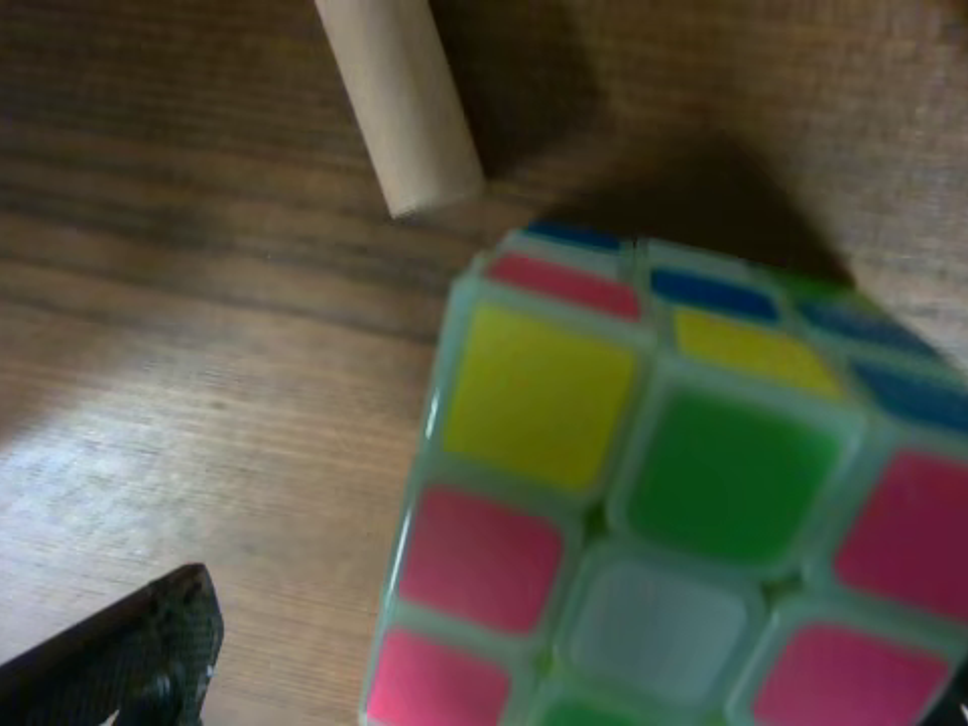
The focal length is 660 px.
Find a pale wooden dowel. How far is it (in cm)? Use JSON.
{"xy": [382, 31], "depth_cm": 8.9}
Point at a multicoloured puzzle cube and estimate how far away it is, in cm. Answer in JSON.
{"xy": [733, 515], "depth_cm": 6.0}
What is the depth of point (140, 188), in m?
0.121
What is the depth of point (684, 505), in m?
0.060
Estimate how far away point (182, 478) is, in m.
0.141
